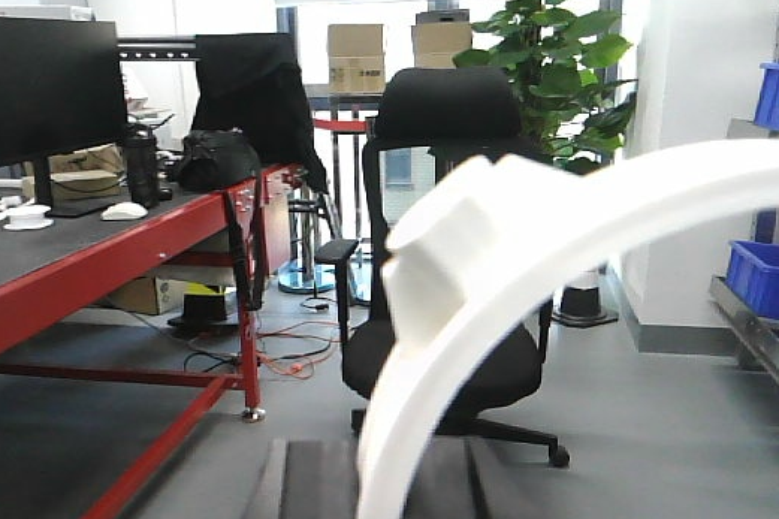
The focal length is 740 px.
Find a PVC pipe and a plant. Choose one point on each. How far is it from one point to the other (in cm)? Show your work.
PVC pipe: at (414, 406), depth: about 7.9 cm
Plant: at (556, 30), depth: about 295.0 cm
Gap in the image plane: about 126.0 cm
Depth gap = 295.0 - 7.9 = 287.1 cm
Straight-line distance = sqrt(gap in the image plane^2 + depth gap^2) = sqrt(126.0^2 + 287.1^2) = 313.5 cm
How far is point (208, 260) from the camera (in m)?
2.252
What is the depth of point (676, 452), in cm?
210.7
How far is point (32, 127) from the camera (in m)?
1.708
